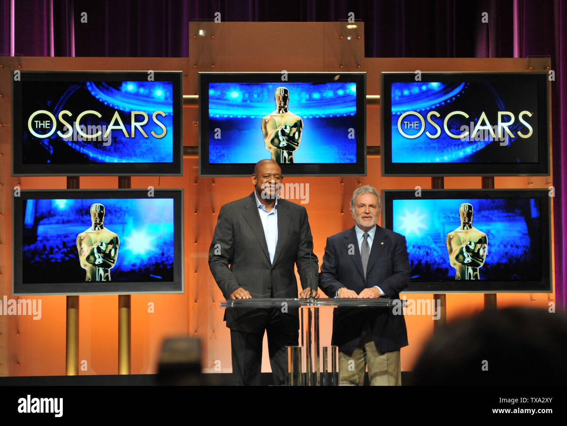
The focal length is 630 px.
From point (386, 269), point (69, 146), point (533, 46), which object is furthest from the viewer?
point (533, 46)

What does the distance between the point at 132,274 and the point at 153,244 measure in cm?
31

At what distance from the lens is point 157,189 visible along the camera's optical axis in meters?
5.38

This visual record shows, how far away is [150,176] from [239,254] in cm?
195

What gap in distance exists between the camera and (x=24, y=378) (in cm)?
543

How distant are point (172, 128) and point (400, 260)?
2.57 meters

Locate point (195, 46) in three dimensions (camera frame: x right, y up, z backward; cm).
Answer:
(-78, 148, -557)

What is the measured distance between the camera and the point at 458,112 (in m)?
5.44

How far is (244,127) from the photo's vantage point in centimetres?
539

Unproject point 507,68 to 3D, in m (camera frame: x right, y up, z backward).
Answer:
(2.05, 1.32, -5.73)

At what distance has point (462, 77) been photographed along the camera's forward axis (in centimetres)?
545

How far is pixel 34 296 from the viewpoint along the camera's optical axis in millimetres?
5603

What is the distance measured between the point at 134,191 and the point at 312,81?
1.80 m

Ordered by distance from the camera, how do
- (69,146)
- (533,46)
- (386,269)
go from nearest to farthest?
(386,269)
(69,146)
(533,46)

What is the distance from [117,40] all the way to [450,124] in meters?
3.69

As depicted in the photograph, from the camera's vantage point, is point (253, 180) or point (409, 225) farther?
point (409, 225)

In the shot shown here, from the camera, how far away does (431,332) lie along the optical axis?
5641 millimetres

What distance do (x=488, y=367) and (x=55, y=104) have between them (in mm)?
4162

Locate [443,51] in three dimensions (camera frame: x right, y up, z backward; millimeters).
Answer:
(1786, 1796, -6972)

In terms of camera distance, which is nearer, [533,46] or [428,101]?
[428,101]

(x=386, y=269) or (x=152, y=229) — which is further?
(x=152, y=229)

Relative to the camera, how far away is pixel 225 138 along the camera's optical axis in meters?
5.36

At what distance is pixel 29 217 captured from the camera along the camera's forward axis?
5.30 m
